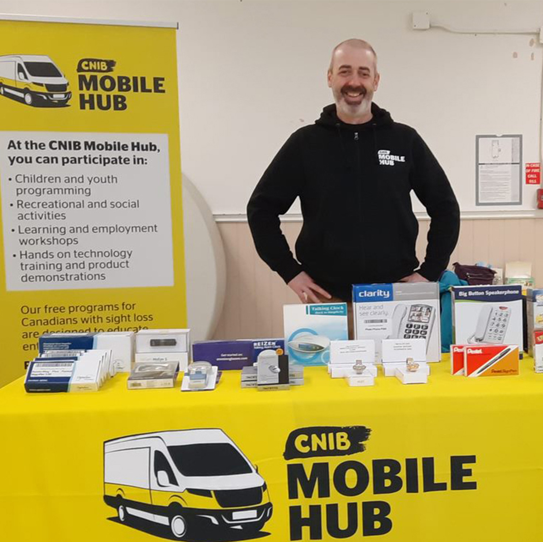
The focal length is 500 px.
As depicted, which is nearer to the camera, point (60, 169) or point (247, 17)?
point (60, 169)

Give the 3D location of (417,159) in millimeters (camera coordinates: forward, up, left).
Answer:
(2012, 447, -584)

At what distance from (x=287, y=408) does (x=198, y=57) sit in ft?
8.31

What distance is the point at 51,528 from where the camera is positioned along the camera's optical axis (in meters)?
1.12

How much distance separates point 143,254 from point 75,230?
289mm

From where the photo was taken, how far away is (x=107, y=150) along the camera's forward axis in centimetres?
206

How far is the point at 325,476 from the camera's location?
45.5 inches

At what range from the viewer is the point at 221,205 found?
3.14 m

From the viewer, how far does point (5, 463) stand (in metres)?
1.12

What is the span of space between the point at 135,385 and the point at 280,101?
7.54 feet

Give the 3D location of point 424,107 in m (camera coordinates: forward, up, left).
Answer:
(3.15, 1.03, -0.96)

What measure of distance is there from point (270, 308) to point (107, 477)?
2138 mm

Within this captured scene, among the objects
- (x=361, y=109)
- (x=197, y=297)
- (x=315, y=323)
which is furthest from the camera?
(x=197, y=297)

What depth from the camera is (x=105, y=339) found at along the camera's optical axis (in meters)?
1.41

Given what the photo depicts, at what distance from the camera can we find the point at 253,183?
3.14 meters

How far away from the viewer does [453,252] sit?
3.22m

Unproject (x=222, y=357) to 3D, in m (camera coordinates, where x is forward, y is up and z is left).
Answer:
(1.42, -0.24, 0.14)

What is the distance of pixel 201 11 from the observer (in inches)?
119

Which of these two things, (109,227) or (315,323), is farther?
(109,227)

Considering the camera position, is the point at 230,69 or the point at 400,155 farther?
the point at 230,69

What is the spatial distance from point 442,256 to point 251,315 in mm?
1479

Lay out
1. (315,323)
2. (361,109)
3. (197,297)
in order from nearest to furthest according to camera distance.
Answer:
(315,323) < (361,109) < (197,297)

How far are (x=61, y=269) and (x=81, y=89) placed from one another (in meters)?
0.74
